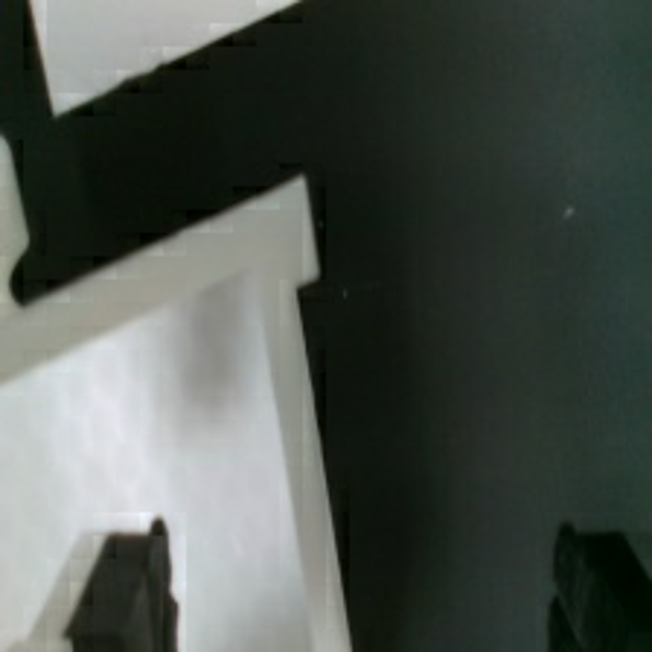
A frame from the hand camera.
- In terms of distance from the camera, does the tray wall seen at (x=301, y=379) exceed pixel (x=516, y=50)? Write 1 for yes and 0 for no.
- 0
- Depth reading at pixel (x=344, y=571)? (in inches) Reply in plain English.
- Estimated at 4.4 in.
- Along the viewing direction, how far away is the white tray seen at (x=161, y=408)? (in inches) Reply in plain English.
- 4.1 in, roughly.
